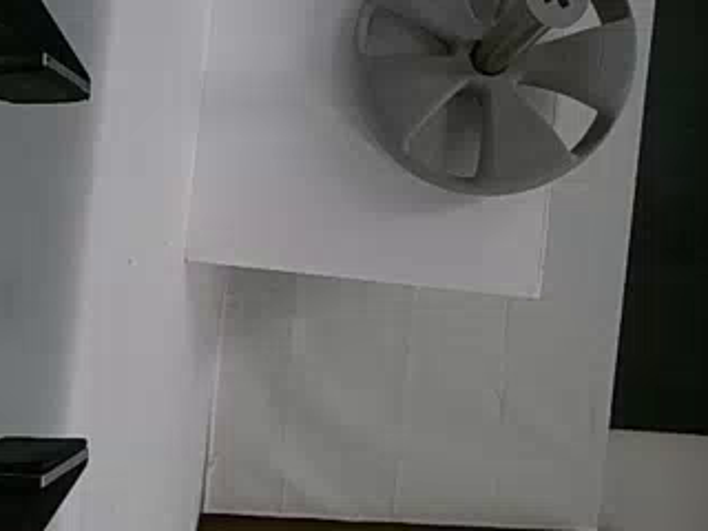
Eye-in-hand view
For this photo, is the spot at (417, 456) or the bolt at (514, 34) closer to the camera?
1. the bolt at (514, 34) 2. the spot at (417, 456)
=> 1.
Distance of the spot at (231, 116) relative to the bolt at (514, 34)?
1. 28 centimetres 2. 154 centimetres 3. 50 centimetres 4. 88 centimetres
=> 1.
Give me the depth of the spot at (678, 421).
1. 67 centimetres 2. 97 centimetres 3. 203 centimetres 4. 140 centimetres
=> 4.
